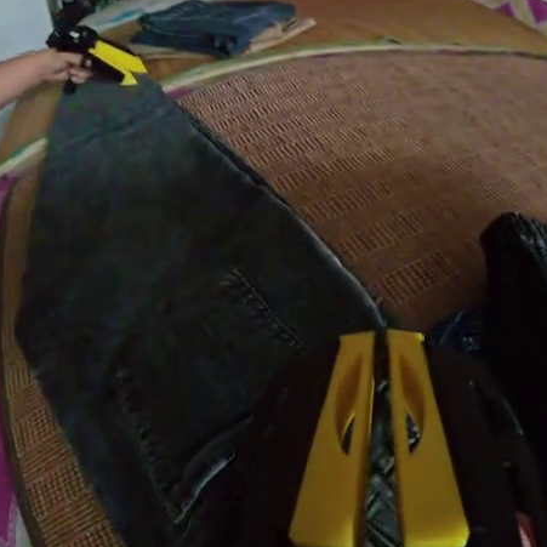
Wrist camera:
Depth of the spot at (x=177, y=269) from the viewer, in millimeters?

363

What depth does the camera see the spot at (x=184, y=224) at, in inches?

15.8

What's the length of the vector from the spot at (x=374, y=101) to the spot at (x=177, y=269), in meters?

0.469

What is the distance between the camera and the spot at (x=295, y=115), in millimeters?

558

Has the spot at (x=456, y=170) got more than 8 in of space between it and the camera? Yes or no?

yes

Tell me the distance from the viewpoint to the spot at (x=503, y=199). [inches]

16.1

